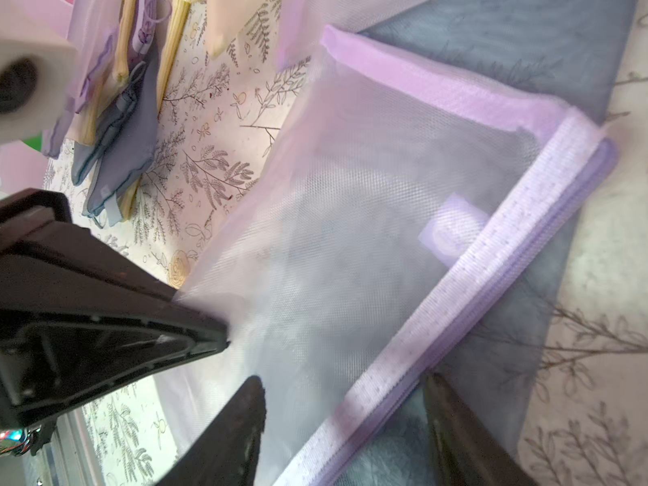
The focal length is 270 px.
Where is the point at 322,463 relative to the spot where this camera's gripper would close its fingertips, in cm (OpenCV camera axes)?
(-0.8, 2.8, 0.8)

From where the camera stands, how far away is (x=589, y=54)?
8.0cm

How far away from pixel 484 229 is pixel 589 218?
3.0 cm

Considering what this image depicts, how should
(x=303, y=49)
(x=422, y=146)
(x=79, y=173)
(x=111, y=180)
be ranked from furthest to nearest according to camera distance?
(x=79, y=173) → (x=111, y=180) → (x=303, y=49) → (x=422, y=146)

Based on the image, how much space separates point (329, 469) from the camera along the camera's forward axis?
0.338 ft

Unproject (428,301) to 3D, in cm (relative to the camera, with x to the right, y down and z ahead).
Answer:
(3.6, 1.9, 9.2)

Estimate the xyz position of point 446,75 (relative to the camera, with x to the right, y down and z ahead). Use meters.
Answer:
(0.046, -0.059, 0.099)

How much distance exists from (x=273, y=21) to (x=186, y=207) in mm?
134

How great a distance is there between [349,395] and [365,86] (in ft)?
0.40

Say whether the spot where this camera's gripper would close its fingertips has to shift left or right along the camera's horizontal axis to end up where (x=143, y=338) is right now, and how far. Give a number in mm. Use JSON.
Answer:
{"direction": "left", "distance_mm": 88}

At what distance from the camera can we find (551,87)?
0.08m

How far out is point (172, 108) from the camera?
24.3 cm

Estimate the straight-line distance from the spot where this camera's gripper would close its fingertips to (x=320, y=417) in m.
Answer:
0.04

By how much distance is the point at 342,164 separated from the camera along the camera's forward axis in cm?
12.0

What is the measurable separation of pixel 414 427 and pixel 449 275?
2.22 inches

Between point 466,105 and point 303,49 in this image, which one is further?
point 303,49

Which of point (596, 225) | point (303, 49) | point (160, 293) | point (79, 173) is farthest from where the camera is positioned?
point (79, 173)

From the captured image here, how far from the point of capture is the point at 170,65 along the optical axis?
0.827ft

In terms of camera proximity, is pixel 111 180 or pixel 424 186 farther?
pixel 111 180

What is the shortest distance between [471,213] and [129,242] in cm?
28.4

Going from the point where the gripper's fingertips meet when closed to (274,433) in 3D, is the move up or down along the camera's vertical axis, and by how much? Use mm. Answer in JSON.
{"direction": "down", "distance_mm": 38}

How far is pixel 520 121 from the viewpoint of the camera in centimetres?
8.5

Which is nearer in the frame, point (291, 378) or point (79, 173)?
point (291, 378)

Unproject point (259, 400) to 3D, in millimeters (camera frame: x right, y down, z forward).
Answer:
(-20, 47, 90)

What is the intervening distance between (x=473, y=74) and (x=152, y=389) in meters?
0.27

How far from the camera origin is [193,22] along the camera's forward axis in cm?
23.8

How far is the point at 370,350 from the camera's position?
0.366ft
